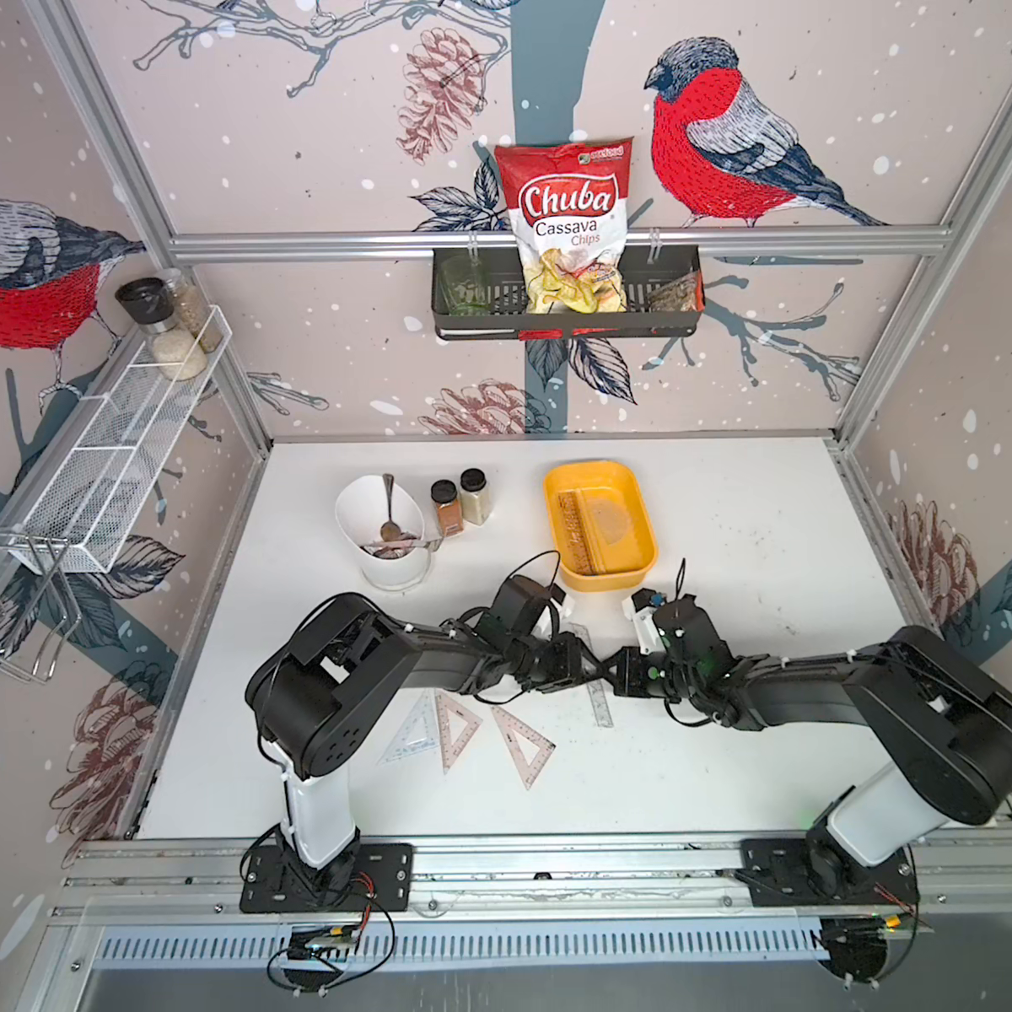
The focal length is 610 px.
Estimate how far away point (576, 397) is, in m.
1.222
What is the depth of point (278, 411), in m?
1.230
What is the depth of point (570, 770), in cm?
83.7
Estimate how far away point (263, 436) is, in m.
1.252
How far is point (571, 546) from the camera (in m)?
1.052
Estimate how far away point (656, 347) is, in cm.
115.6
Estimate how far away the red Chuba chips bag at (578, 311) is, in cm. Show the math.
True size: about 14.3 cm
Opposite edges: (530, 315), (627, 307)
Apparent size = sqrt((627 - 530)^2 + (315 - 307)^2) = 97 px
Distance from the camera = focal length * true size / apparent size = 610 * 14.3 / 97 = 89.9 cm
